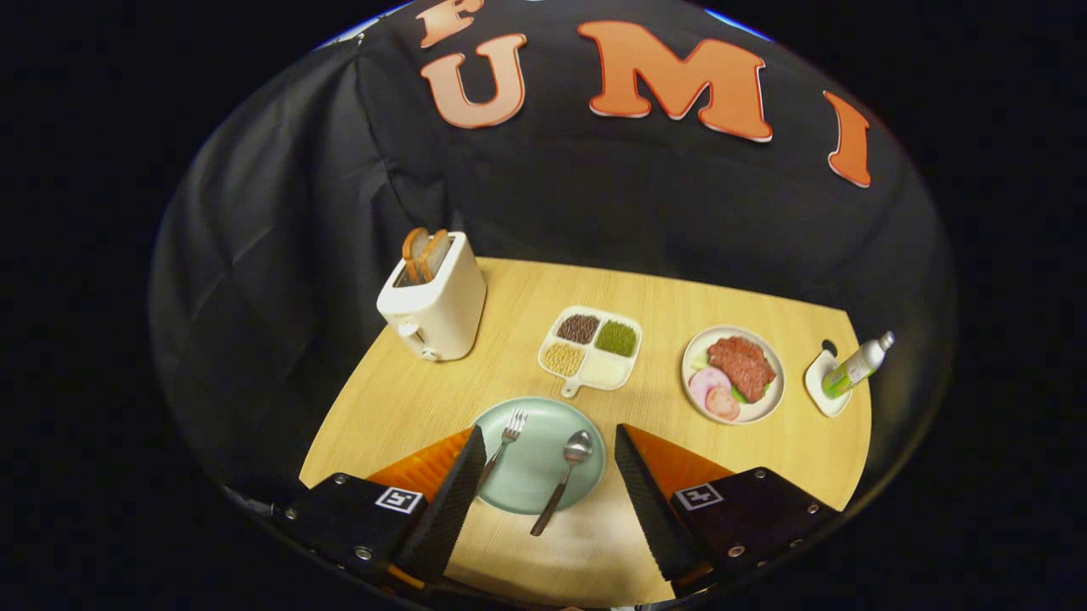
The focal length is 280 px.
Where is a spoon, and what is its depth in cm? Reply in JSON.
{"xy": [579, 444], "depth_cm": 33.8}
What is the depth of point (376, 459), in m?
0.35
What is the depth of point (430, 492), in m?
0.07
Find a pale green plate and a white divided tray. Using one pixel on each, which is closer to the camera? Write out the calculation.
Pale green plate: pixel (530, 468), depth ≈ 33.8 cm
White divided tray: pixel (601, 359), depth ≈ 45.5 cm
Depths: 33.8 < 45.5
Closer: pale green plate
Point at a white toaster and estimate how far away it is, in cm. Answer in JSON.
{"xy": [431, 311], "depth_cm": 38.0}
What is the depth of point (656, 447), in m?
0.11
